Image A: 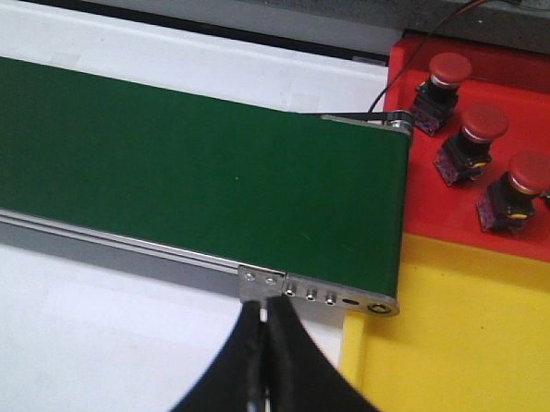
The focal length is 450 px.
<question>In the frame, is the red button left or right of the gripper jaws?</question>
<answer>right</answer>
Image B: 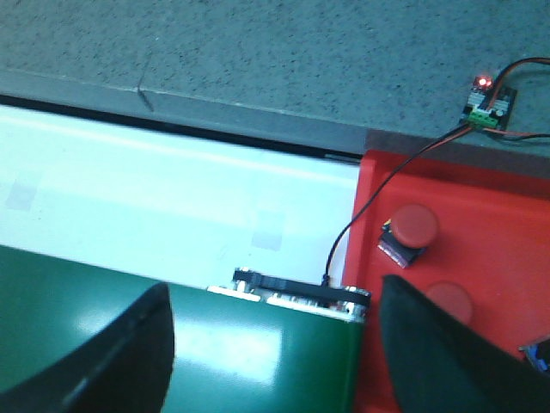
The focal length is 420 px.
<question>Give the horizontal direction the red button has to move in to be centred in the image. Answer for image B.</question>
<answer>left</answer>
